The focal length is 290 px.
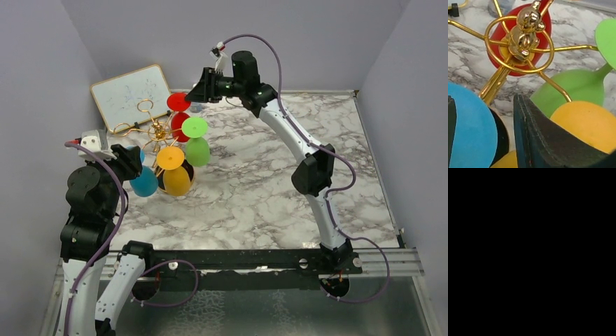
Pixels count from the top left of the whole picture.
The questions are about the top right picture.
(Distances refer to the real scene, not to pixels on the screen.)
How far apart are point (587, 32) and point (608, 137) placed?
22.80 inches

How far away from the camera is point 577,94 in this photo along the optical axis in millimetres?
337

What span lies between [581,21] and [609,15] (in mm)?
114

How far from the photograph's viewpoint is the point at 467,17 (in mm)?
643

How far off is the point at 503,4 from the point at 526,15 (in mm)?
443

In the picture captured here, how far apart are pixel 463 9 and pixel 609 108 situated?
15.83 inches

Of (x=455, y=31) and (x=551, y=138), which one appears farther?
(x=455, y=31)

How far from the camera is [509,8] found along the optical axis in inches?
25.95

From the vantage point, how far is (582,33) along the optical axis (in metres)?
0.759

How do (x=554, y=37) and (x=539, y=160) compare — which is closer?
(x=539, y=160)

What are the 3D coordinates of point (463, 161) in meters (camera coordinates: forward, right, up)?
(0.173, -0.042, -0.047)

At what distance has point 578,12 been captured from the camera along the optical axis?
800 mm

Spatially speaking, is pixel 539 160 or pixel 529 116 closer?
pixel 539 160

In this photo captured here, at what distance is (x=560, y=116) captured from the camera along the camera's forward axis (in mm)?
215

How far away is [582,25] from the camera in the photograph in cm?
77.6

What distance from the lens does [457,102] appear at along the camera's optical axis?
0.192m

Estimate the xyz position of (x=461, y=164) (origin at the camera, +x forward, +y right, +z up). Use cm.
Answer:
(17.2, -4.3, -4.8)

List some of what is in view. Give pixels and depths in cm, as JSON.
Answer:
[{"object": "blue bowl", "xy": [473, 138], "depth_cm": 18.4}]
